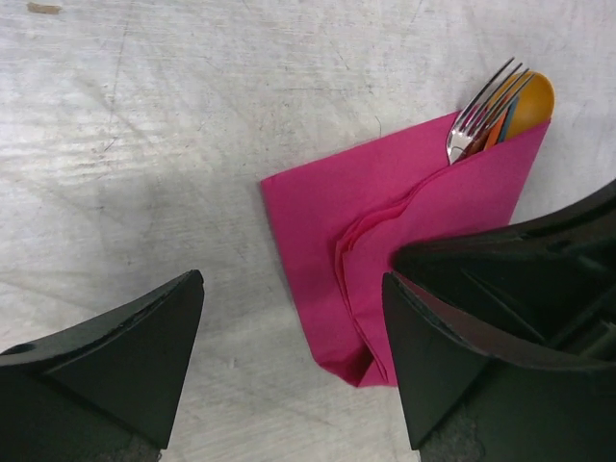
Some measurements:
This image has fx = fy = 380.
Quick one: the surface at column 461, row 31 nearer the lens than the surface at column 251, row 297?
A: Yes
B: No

B

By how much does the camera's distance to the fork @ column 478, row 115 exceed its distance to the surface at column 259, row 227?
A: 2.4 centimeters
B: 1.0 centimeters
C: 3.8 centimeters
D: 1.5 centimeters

C

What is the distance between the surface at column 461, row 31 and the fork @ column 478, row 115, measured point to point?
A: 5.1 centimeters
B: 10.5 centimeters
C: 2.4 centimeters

A

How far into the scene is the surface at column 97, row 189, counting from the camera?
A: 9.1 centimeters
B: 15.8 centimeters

B

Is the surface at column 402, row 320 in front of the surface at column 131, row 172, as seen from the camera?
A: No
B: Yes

B

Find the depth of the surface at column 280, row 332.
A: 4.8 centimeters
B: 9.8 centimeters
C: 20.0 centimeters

C

